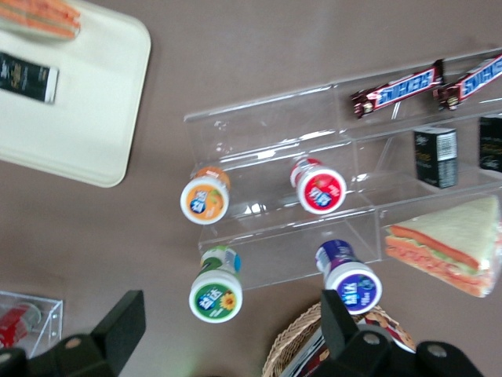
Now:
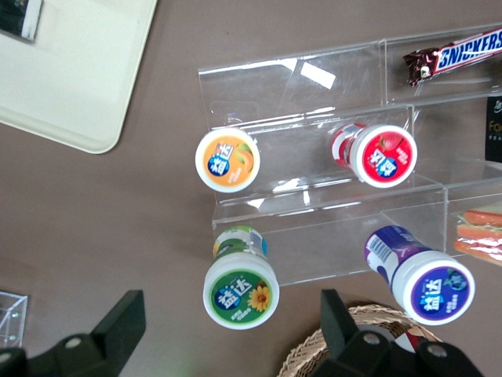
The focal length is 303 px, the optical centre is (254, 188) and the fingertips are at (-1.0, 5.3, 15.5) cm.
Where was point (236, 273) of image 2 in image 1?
[210, 285]
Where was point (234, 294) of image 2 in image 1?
[210, 300]
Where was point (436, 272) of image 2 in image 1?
[351, 278]
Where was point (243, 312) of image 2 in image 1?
[218, 311]
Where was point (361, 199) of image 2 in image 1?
[311, 221]
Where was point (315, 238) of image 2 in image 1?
[277, 251]
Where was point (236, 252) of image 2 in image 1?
[212, 269]
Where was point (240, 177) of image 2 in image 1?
[214, 212]
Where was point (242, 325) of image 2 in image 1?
[218, 320]
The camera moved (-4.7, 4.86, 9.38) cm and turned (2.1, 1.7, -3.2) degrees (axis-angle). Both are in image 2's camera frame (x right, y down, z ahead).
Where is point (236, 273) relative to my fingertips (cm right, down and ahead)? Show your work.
Same point in image 1: (210, 285)
Lens distortion: small
Corrected for the turn = (210, 285) rotated by (-2.1, -1.7, 3.2) degrees = (194, 295)
Parallax in x = 194 − 236 = -42 px
Pixels from centre = 194 − 254 = -60 px
Depth = (focal length × move right − pixels from centre × move ahead) ÷ parallax = (303 × (-4.7) − (-60) × 9.38) ÷ (-42) = (-1424.1 − (-562.8)) ÷ (-42) = -861.3 ÷ (-42) = 20.5 cm
Right of the camera = (x − centre x) × depth ÷ focal length = (236 − 254) × 20.5 ÷ 303 = -1.2 cm
Down from the camera = (y − centre y) × depth ÷ focal length = (273 − 188) × 20.5 ÷ 303 = 5.8 cm
From the fingertips = (right, down, depth) − fingertips = (-1.2, 5.8, 20.5) − (-1.0, 5.3, 15.5) = (-0.2, 0.5, 5.0) cm
Between the fingers? no
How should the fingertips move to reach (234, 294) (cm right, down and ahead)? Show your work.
Same point in image 1: (210, 300)
Lens distortion: small
Corrected for the turn = (210, 300) rotated by (-2.1, -1.7, 3.2) degrees = (193, 310)
Parallax in x = 193 − 234 = -41 px
Pixels from centre = 193 − 254 = -61 px
Depth = (focal length × move right − pixels from centre × move ahead) ÷ parallax = (303 × (-4.7) − (-61) × 9.38) ÷ (-41) = (-1424.1 − (-572.18)) ÷ (-41) = -851.92 ÷ (-41) = 20.8 cm
Right of the camera = (x − centre x) × depth ÷ focal length = (234 − 254) × 20.8 ÷ 303 = -1.4 cm
Down from the camera = (y − centre y) × depth ÷ focal length = (294 − 188) × 20.8 ÷ 303 = 7.3 cm
From the fingertips = (right, down, depth) − fingertips = (-1.4, 7.3, 20.8) − (-1.0, 5.3, 15.5) = (-0.4, 2.0, 5.3) cm
Between the fingers? no
